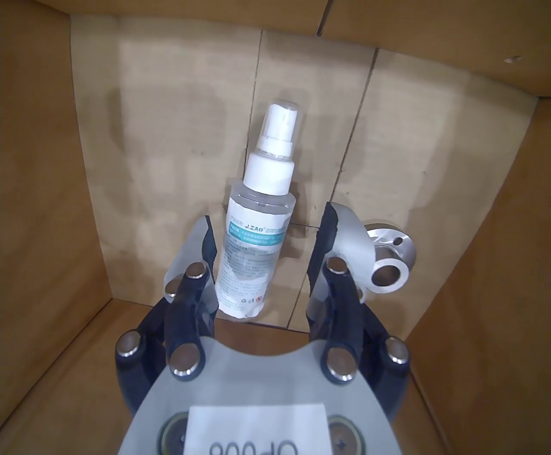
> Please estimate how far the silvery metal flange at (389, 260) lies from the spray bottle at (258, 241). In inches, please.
3.6
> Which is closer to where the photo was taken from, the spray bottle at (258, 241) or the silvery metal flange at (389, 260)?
spray bottle
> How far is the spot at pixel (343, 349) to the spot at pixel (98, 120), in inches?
7.1
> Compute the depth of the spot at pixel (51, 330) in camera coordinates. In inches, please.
5.4
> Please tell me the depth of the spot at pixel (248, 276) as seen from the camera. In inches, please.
4.9
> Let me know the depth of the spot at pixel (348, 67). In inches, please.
4.2
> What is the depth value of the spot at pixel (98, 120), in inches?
5.0
